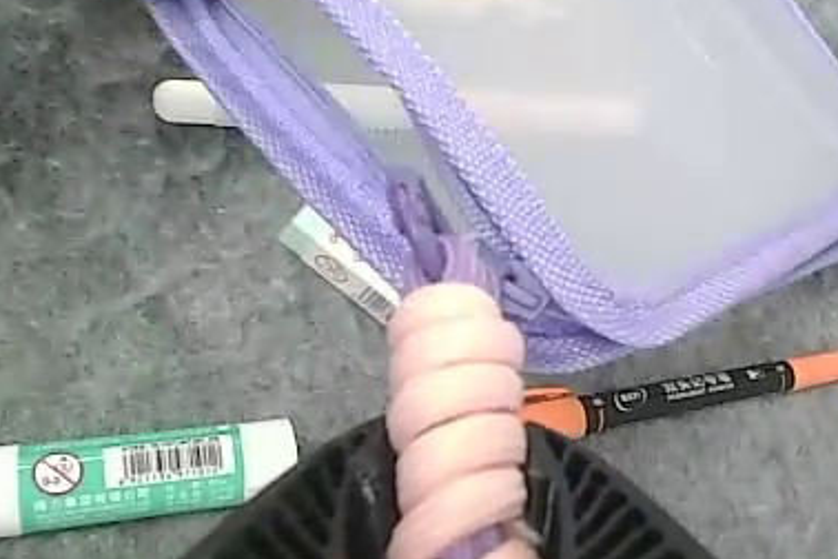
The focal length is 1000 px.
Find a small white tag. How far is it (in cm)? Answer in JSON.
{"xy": [329, 258], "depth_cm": 27.1}
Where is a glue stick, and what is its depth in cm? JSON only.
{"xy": [5, 491], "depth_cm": 21.7}
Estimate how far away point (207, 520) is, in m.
0.243
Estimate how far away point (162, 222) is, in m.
0.257
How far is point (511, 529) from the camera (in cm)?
12.1
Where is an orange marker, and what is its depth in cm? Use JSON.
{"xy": [561, 409], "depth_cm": 27.8}
